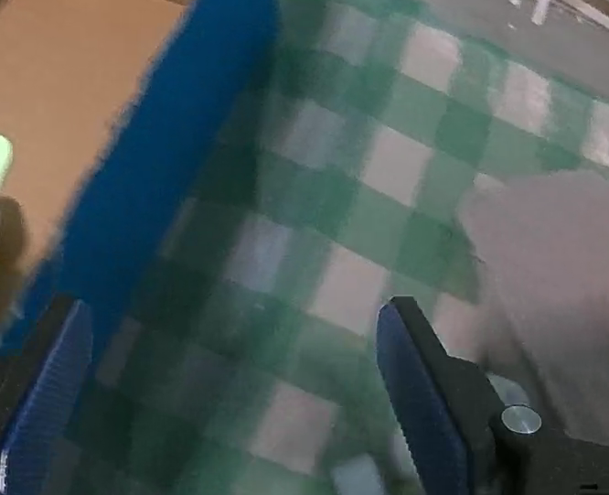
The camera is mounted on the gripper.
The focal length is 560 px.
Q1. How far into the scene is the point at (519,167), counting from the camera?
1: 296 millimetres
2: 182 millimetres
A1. 1: 296 millimetres

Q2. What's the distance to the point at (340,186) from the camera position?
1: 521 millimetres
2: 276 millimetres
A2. 2: 276 millimetres

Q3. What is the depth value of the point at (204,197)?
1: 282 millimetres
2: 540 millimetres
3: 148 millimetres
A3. 1: 282 millimetres

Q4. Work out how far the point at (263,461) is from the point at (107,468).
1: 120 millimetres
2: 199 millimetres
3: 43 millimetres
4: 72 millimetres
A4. 4: 72 millimetres

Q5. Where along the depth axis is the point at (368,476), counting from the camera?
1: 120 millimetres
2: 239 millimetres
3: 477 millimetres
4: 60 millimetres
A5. 2: 239 millimetres

